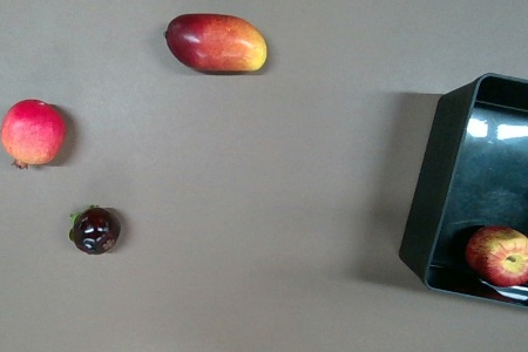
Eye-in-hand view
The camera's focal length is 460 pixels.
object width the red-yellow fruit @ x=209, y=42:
6 cm
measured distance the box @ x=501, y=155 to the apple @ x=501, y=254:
13 cm
